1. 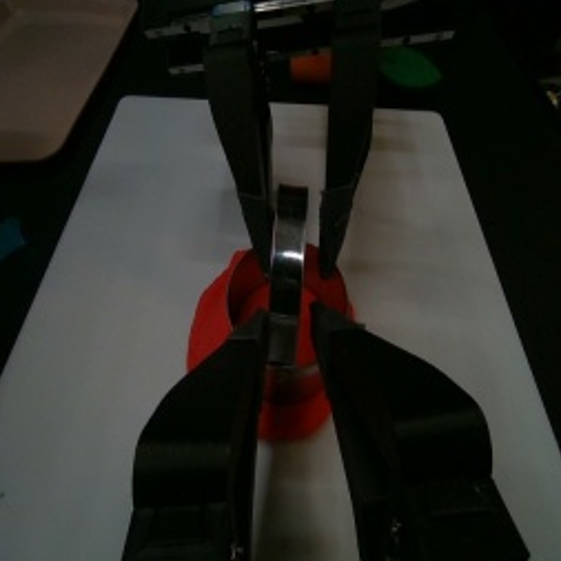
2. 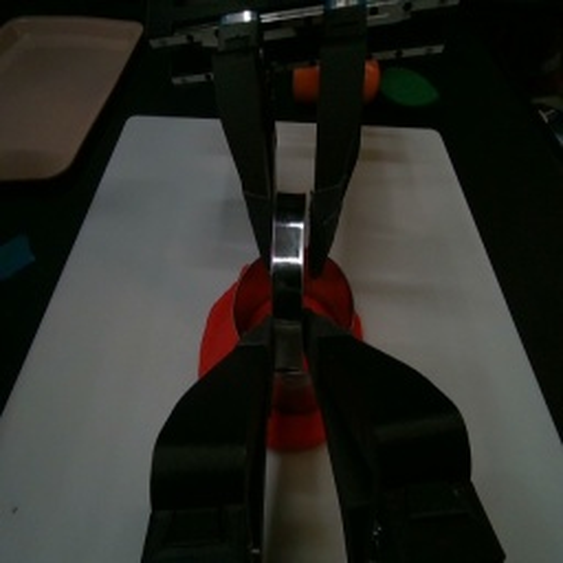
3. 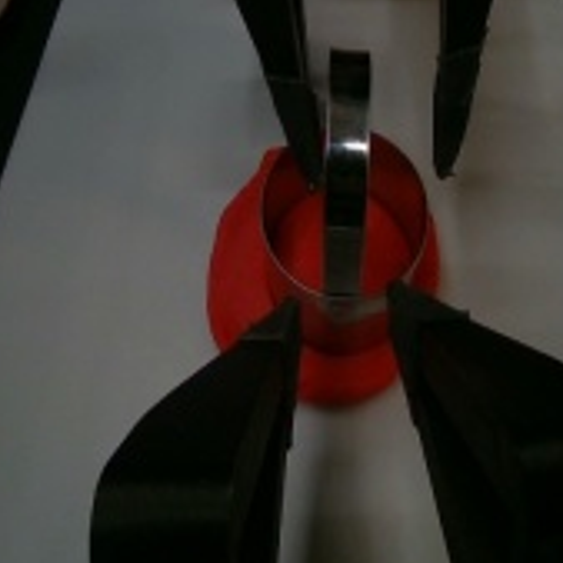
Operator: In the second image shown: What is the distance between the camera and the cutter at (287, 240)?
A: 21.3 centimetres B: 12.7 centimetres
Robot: B
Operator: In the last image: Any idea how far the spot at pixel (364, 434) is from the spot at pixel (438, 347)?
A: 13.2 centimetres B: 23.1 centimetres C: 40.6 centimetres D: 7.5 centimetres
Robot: D
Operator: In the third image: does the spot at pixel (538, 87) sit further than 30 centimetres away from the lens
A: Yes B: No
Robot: B
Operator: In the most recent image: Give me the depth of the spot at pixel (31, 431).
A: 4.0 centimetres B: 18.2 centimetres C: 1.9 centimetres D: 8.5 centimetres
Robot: B
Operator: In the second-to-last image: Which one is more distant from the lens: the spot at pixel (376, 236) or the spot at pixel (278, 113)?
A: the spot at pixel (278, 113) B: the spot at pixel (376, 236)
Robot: A
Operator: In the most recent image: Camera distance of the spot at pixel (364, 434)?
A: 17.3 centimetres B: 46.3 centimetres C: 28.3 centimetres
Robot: A
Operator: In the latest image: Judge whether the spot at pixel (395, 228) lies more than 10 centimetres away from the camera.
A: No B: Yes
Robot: B
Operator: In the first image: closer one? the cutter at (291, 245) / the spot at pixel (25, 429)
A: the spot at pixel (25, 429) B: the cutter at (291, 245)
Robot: B
